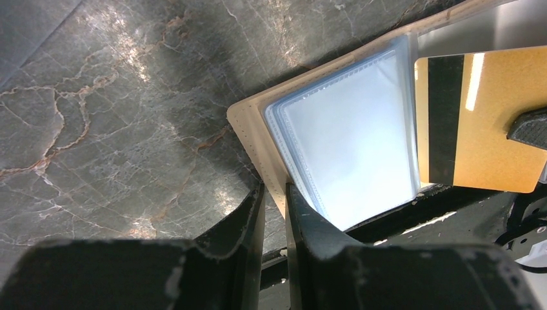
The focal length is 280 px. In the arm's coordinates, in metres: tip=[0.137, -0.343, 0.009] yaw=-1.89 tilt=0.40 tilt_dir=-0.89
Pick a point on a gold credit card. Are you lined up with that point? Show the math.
Gold credit card: pixel (481, 87)
Where the gripper would land: (274, 190)
Offset right in the picture ≈ 0.086 m
Offset up in the picture ≈ 0.057 m
Picture right, in the arm's axes = (cos(yaw), sin(yaw)) = (cos(-1.89), sin(-1.89)) = (-0.314, -0.949)
Picture up, in the arm's axes = (-sin(yaw), cos(yaw)) = (0.949, -0.314)
Move = offset right × picture right + offset up × picture up = 0.086 × (-0.314, -0.949) + 0.057 × (0.949, -0.314) = (0.027, -0.100) m
Goal = tip + move = (0.137, -0.343) + (0.027, -0.100) = (0.164, -0.443) m
Length of the move = √(0.027² + (-0.100)²) = 0.104 m
Lined up (within 0.02 m)? 0.104 ≥ 0.02, so no
